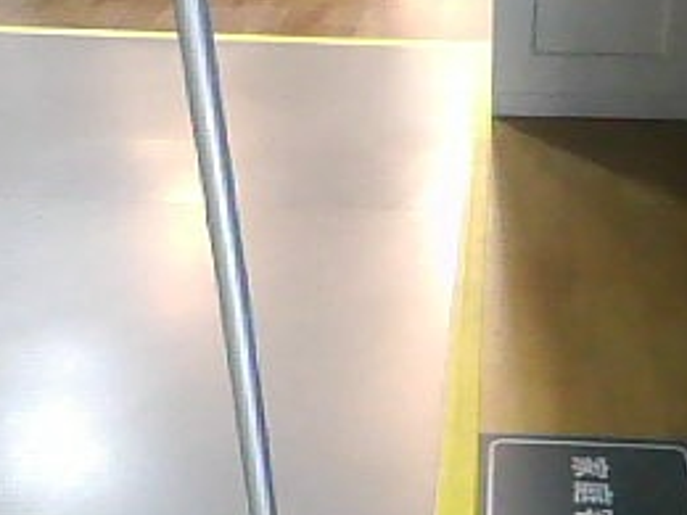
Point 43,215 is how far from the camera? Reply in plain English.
The z-distance from the camera to point 43,215 is 2721 millimetres.

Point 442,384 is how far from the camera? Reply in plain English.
The z-distance from the camera to point 442,384 is 2025 millimetres.

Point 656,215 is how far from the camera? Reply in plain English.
The z-distance from the camera to point 656,215 is 2576 millimetres.

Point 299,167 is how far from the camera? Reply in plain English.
The z-distance from the camera to point 299,167 is 2931 millimetres.

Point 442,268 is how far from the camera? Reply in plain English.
The z-distance from the camera to point 442,268 is 2407 millimetres.

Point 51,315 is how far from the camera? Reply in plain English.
The z-distance from the camera to point 51,315 is 2299 millimetres.

